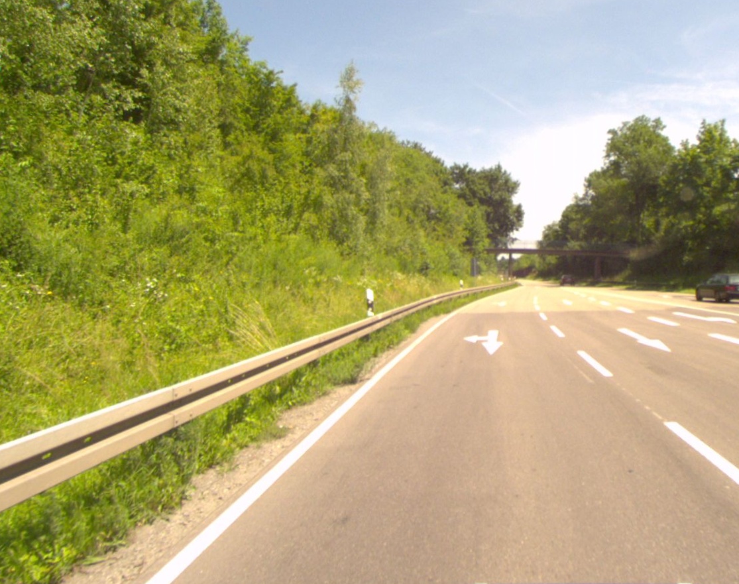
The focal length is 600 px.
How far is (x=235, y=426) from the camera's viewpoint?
20.8ft

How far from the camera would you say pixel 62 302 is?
11005mm

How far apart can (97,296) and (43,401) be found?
5.11 meters

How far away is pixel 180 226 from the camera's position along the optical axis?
16.8 m

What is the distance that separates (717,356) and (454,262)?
50.5m

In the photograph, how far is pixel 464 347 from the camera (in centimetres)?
1395

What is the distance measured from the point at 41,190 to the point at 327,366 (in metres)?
7.59

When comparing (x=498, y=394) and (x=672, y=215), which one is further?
(x=672, y=215)

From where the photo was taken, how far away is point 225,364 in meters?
10.6

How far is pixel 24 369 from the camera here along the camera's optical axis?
786 cm

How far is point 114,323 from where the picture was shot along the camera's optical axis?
10.7 m

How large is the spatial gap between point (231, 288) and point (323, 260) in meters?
12.0

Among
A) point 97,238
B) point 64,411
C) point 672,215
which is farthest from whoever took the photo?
point 672,215

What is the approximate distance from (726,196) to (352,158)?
38.0 m

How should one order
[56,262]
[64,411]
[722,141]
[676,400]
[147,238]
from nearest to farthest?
[676,400]
[64,411]
[56,262]
[147,238]
[722,141]

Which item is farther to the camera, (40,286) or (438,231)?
(438,231)

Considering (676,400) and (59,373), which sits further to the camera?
(59,373)

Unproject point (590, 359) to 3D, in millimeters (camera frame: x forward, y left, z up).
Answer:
(11153, -4368, -1324)

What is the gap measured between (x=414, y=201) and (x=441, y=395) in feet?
167

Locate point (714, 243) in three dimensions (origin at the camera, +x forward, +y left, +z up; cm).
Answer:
(4855, -3068, 429)

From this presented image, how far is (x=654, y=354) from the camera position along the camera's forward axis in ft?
38.0

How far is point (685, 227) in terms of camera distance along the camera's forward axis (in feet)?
191

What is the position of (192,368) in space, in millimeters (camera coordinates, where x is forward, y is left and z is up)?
(10884, 2803, -1281)
